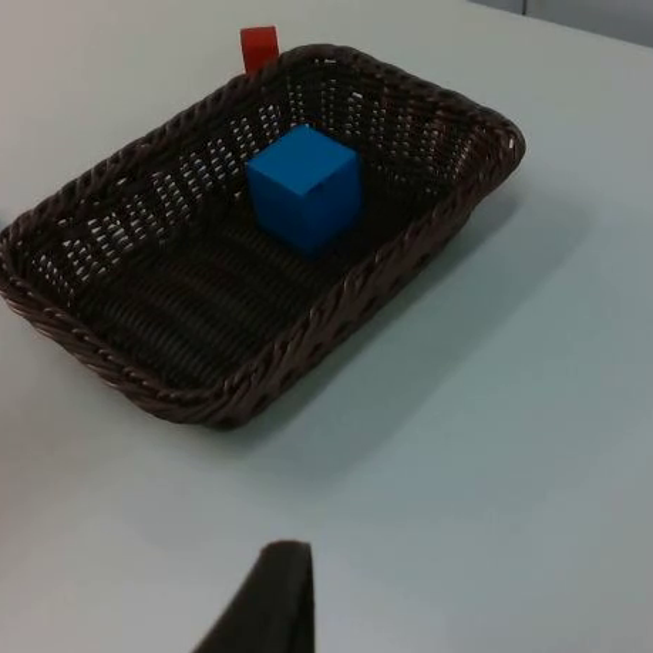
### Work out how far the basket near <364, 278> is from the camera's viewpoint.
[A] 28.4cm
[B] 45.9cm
[B]

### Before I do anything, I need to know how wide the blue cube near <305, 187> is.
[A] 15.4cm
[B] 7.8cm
[B]

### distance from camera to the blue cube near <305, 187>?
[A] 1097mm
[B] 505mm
[B]

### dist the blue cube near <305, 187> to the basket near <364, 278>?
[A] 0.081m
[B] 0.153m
[A]

